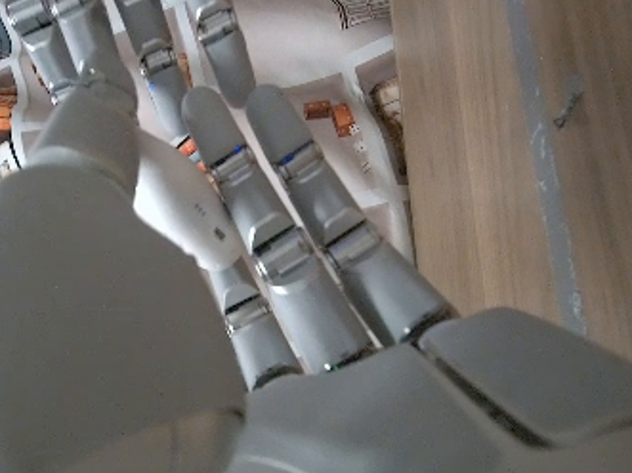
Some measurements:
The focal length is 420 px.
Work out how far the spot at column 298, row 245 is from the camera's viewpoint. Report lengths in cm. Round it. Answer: Approximately 12 centimeters.
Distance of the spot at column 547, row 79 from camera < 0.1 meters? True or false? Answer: false
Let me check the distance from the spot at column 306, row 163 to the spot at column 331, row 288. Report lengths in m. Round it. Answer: Roughly 0.04 meters.
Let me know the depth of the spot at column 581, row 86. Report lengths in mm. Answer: The depth is 231 millimeters.
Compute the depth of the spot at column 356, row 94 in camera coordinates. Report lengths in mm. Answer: About 586 millimeters from the camera.
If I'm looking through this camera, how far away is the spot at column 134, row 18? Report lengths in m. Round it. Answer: I'd estimate 0.16 meters.
